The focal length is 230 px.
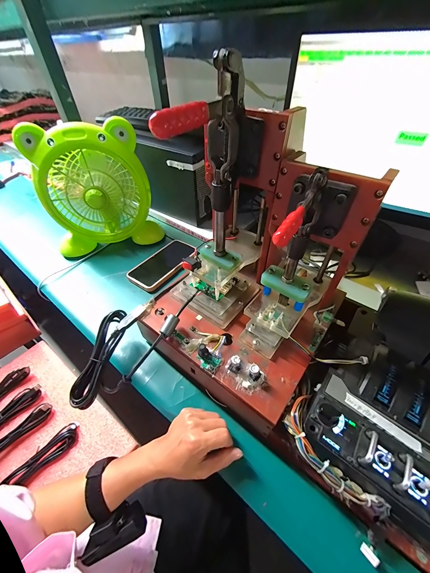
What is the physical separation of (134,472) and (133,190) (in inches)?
24.47

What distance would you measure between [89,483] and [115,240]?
492mm

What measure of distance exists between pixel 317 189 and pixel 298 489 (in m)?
0.336

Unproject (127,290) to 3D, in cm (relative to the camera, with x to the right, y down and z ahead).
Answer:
(-20.9, 0.8, 54.8)

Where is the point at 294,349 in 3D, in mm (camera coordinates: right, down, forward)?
(107, 85, 312)

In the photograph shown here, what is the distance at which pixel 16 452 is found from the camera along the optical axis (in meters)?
0.507

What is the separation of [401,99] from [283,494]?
63.7 centimetres

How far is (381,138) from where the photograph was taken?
1.481ft

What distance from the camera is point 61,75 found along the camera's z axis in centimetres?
58.8

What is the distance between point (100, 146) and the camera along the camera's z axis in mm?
480

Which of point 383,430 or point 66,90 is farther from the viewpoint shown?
point 66,90

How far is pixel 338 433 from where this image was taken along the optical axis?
24.9 centimetres

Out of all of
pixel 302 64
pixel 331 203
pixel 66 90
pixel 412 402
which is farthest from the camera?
pixel 66 90

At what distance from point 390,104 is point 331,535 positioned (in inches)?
25.56

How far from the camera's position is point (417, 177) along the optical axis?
0.462 metres

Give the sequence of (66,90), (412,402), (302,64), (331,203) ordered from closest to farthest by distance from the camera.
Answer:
(331,203), (412,402), (302,64), (66,90)

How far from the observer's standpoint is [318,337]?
12.79 inches

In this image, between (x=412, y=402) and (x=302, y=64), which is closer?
(x=412, y=402)

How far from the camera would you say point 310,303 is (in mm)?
320

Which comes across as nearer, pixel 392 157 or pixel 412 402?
pixel 412 402

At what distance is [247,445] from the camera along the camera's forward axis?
30.3 centimetres

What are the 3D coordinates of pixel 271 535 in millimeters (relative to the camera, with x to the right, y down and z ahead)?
(173, 759, 704)

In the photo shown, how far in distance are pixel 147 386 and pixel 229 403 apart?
128 mm
